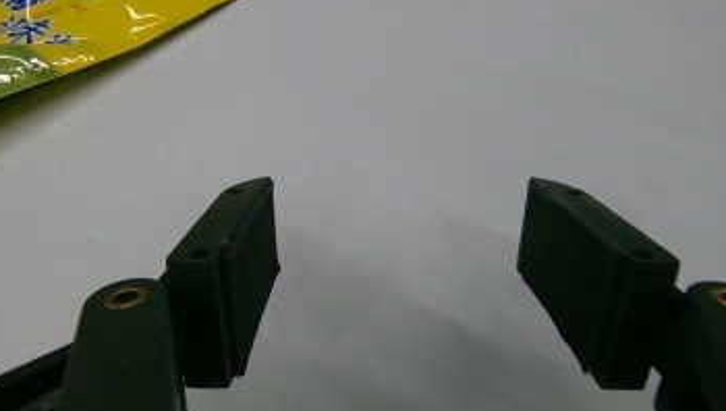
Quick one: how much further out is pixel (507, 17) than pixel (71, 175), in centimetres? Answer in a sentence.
From the camera, pixel (507, 17) is more distant than pixel (71, 175) by 5.9 centimeters.
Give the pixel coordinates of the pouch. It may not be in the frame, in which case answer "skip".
(46, 7)
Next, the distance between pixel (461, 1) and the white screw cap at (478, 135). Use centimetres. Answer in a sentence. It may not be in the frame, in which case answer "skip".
skip
